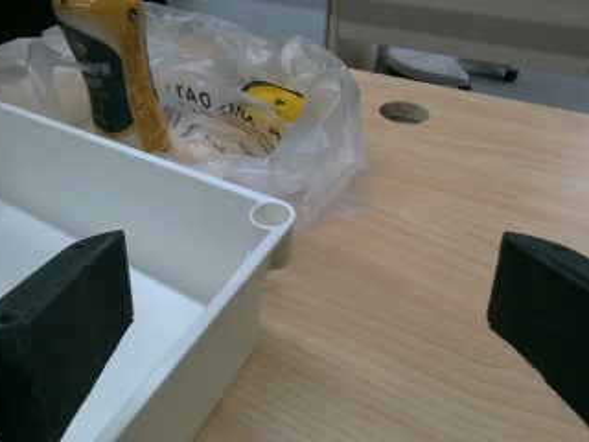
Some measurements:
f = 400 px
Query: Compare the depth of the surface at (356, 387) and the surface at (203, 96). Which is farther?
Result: The surface at (203, 96) is the more distant one.
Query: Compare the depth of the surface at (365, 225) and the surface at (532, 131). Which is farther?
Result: The surface at (532, 131) is the more distant one.
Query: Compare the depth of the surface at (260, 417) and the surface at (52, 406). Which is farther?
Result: The surface at (260, 417) is the more distant one.
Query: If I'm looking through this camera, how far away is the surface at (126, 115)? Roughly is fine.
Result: About 31 cm.
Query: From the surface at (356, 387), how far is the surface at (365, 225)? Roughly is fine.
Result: 12 cm
